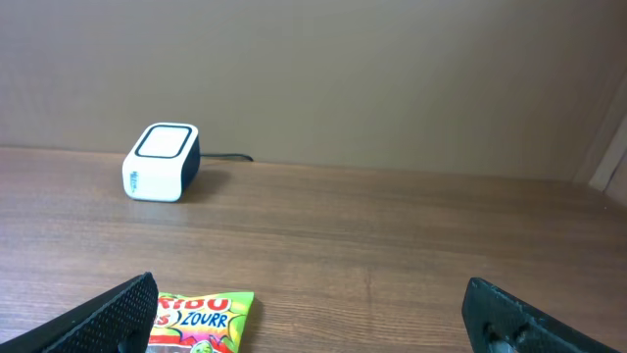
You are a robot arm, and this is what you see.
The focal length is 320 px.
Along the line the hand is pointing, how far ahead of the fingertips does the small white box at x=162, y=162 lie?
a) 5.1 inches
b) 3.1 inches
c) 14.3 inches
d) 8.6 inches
c) 14.3 inches

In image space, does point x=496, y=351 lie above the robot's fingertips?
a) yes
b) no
b) no

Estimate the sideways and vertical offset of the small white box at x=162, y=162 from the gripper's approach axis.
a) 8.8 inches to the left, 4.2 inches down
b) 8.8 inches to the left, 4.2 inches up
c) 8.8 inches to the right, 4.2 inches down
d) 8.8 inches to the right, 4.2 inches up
a) 8.8 inches to the left, 4.2 inches down

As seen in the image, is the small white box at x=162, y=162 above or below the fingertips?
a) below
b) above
b) above

